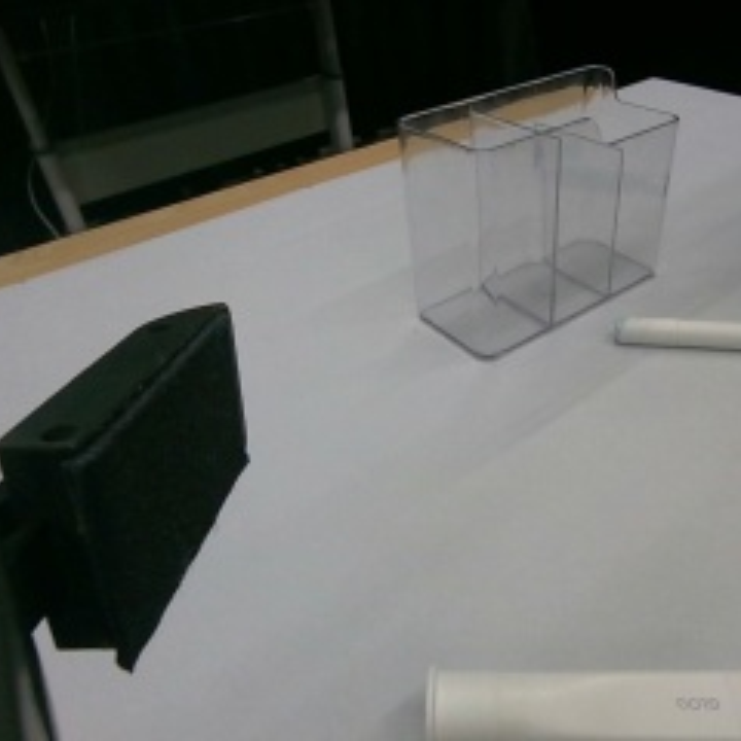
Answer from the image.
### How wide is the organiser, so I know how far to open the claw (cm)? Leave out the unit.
13.5

